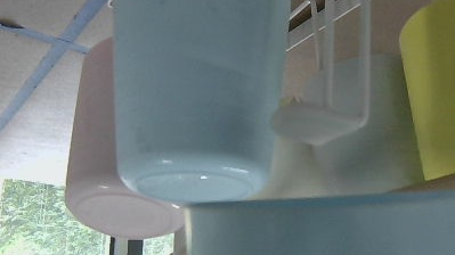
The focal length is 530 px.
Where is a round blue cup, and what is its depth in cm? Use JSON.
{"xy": [202, 11], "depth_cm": 18.7}
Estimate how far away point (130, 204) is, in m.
0.231
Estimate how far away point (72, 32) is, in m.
0.387
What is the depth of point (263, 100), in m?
0.192
